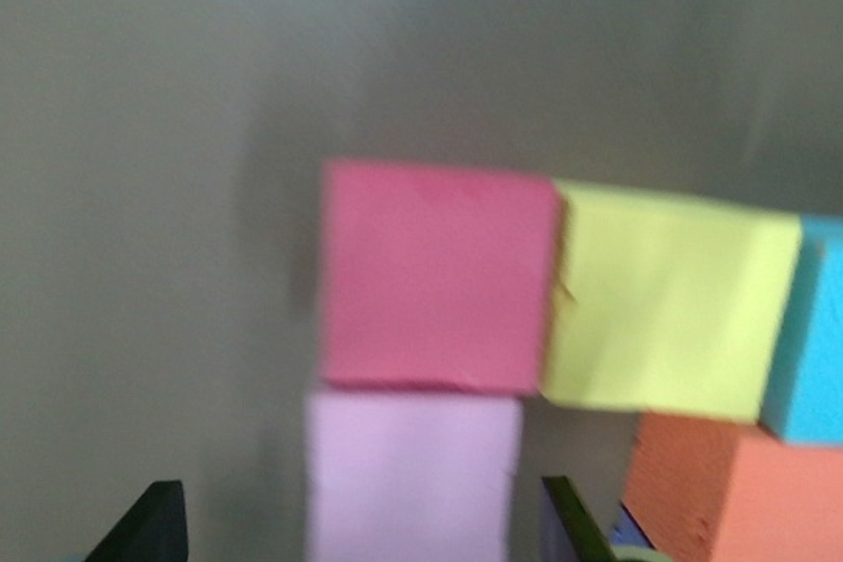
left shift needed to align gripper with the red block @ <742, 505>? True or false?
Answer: false
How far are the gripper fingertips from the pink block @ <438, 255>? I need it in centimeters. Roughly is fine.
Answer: 7
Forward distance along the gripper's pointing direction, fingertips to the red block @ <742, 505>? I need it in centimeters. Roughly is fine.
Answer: 1
